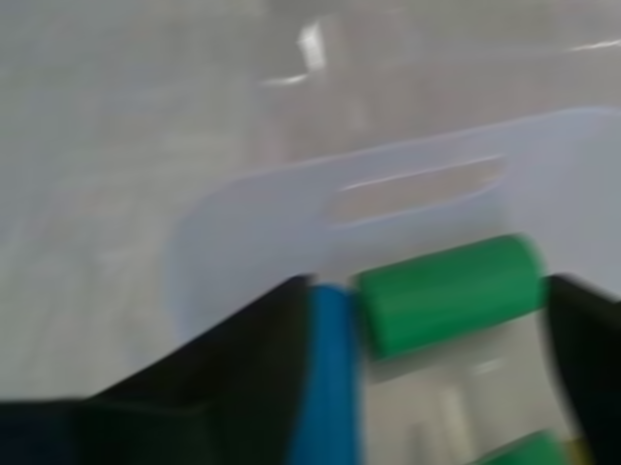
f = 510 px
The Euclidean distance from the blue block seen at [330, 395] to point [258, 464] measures 75 mm.
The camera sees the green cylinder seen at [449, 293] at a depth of 163 mm.
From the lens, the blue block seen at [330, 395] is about 147 mm away.
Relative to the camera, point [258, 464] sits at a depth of 75 mm.
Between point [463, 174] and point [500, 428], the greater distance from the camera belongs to point [463, 174].
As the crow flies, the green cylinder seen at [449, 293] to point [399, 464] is 59 mm.
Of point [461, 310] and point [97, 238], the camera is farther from point [97, 238].
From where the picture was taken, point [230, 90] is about 250 mm away.
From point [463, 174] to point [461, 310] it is 86 mm.
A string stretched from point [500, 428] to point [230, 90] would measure 188 mm.
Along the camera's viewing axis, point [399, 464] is 168 mm out.
